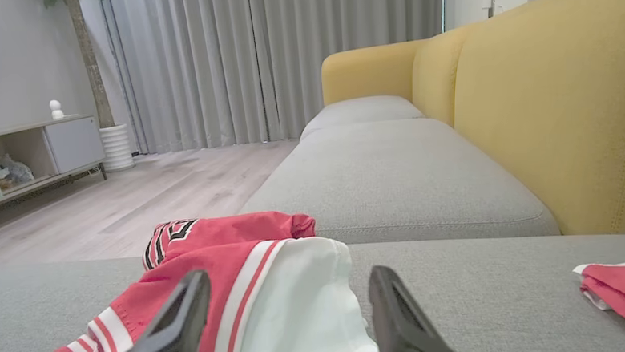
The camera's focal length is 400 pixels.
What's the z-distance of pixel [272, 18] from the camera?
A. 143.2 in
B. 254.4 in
A. 143.2 in
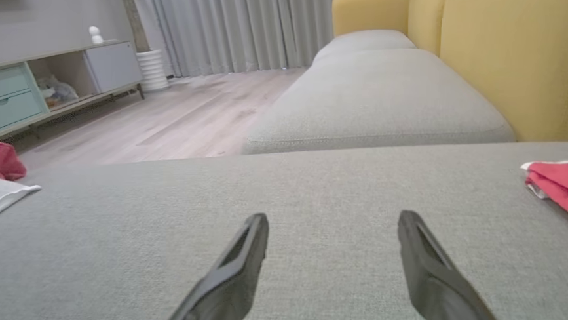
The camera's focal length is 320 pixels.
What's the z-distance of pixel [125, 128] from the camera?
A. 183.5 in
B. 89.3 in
B. 89.3 in
